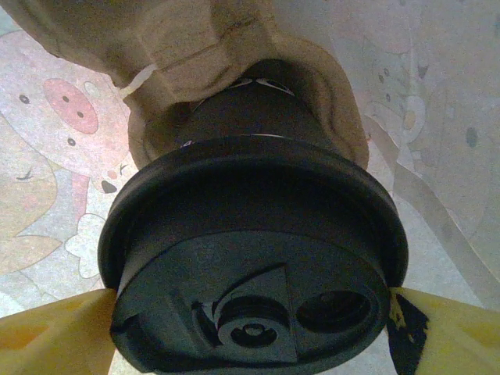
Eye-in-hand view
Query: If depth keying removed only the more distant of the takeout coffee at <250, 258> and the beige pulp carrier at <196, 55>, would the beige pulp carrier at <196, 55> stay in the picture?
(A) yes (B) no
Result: (B) no
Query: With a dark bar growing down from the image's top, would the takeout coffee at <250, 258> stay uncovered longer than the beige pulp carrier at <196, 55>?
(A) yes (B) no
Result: (A) yes
